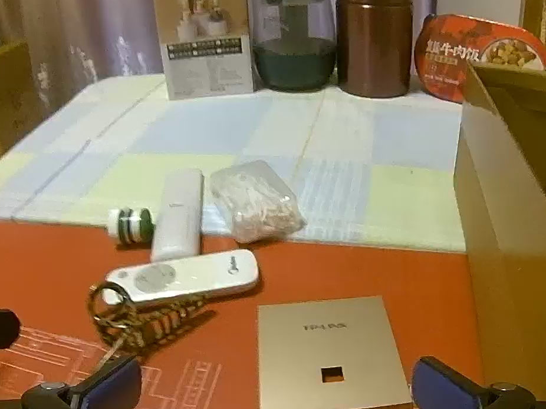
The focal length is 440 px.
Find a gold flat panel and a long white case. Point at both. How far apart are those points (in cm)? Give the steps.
Gold flat panel: pixel (332, 358), depth ≈ 25.9 cm
Long white case: pixel (178, 213), depth ≈ 37.4 cm
Gap across the image ≈ 15.3 cm
Depth gap = 37.4 - 25.9 = 11.5 cm
Straight-line distance = √(gap across the image² + depth gap²) = √(15.3² + 11.5²) = 19.1 cm
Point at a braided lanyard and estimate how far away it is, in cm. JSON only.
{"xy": [146, 316], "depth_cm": 27.7}
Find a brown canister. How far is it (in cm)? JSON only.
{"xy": [374, 28], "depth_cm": 53.5}
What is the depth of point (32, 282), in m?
0.341
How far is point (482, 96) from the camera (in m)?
0.274
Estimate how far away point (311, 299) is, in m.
0.310
